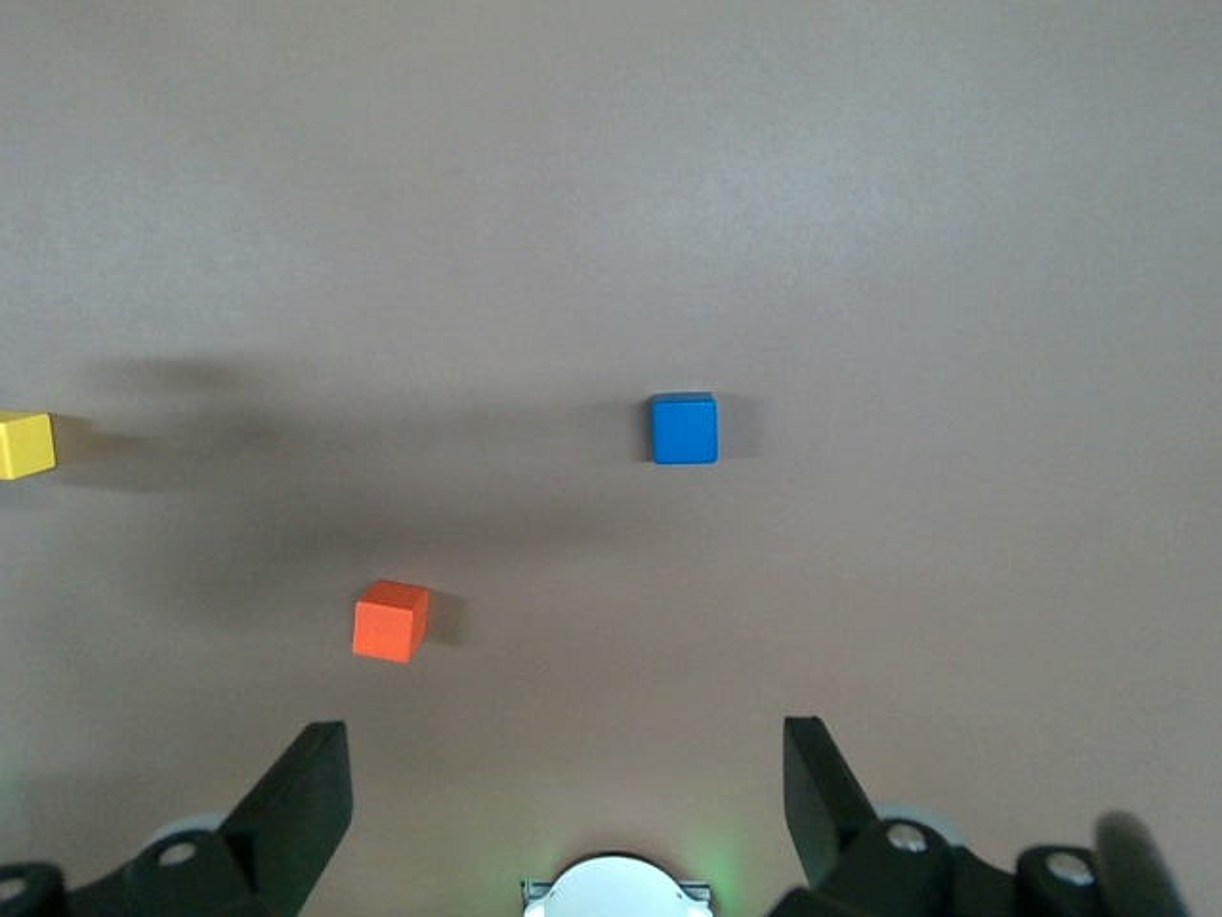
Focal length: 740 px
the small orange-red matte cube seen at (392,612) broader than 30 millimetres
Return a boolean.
True
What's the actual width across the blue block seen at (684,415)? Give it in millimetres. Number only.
48
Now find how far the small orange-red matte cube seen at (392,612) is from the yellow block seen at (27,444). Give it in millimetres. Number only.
347
